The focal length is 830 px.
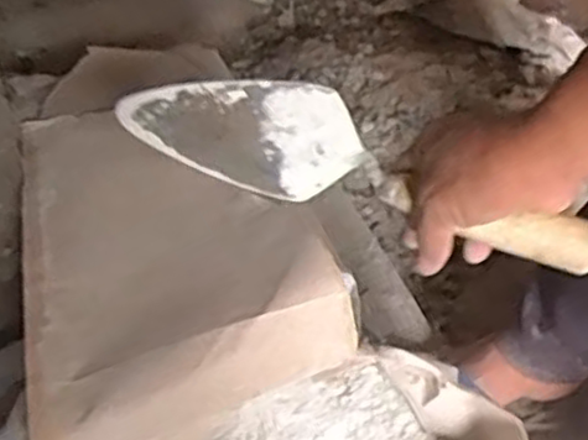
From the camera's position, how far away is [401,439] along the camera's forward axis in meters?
0.627

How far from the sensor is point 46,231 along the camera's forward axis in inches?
24.27

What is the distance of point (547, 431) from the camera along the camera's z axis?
2.702ft

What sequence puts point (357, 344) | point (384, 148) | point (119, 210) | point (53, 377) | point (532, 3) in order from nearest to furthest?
1. point (53, 377)
2. point (357, 344)
3. point (119, 210)
4. point (384, 148)
5. point (532, 3)

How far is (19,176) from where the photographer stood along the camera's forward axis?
0.679m

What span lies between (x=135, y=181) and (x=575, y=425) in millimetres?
497

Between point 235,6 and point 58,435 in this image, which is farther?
point 235,6

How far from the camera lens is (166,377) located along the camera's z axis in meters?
0.512

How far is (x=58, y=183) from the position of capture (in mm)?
661

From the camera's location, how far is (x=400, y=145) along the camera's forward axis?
40.11 inches

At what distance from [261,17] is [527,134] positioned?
2.634ft

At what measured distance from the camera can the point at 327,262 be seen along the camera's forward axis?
21.76 inches

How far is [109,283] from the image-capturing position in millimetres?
583

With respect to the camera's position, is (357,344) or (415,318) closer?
(357,344)

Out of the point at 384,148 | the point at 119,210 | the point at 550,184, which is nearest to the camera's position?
the point at 550,184

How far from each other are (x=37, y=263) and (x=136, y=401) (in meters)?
0.145

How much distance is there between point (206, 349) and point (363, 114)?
1.938 feet

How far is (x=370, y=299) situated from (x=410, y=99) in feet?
0.953

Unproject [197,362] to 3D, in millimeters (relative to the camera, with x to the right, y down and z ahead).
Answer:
(-60, 89, 517)

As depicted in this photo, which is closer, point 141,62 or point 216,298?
point 216,298

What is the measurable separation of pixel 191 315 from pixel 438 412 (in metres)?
0.195

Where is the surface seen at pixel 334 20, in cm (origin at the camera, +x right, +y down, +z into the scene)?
(5.9, -28.8, 120.2)

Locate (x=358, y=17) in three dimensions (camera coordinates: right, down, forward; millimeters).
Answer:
(93, -293, 1209)
